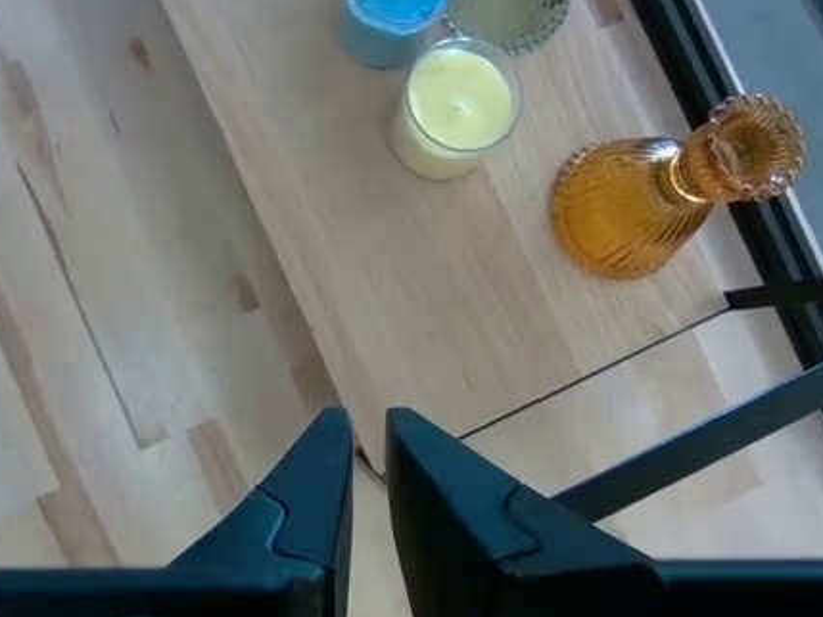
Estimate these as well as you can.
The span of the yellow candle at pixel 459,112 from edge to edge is 47 mm.
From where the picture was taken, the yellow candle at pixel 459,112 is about 266 mm away.
